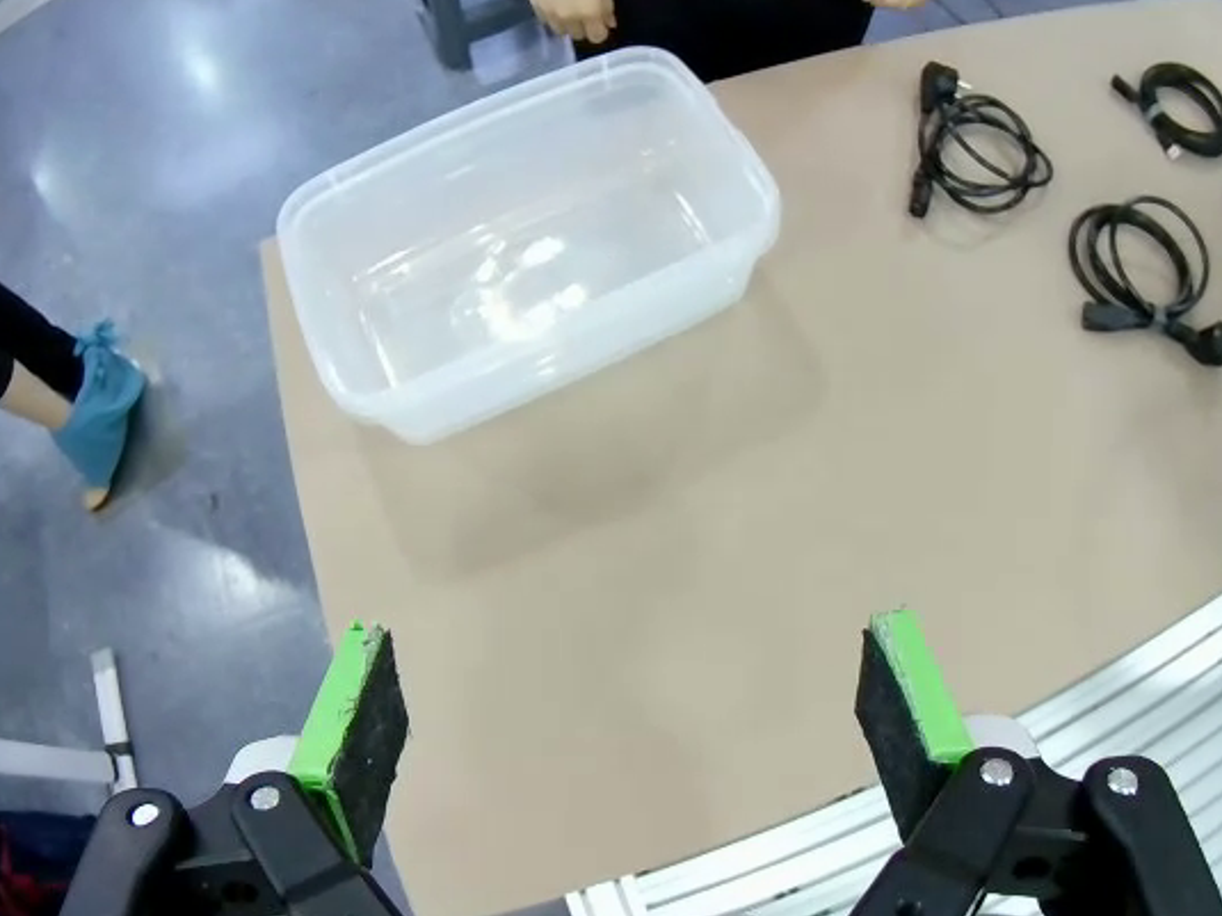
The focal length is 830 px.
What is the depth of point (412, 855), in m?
0.498
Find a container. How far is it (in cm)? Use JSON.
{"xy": [558, 225], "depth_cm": 67.0}
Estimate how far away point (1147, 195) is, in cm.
64.8
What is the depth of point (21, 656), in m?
1.483
